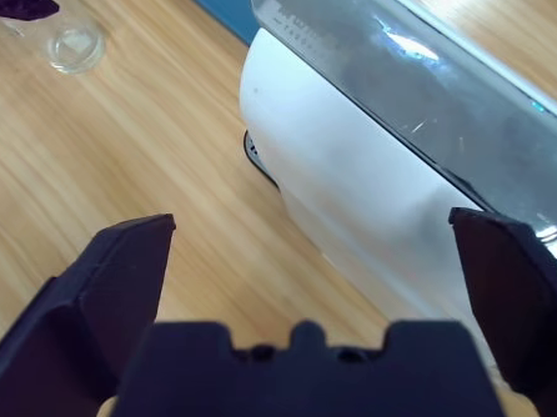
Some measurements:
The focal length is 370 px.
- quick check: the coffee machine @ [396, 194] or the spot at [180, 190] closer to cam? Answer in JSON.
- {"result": "coffee machine @ [396, 194]"}
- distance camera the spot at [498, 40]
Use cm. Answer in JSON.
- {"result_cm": 39.5}
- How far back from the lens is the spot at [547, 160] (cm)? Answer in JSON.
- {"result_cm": 13.4}
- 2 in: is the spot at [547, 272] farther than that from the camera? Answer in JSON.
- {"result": true}
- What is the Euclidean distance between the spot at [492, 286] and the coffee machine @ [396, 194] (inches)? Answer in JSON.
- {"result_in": 2.7}
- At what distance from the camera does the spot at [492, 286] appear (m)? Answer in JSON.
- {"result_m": 0.091}
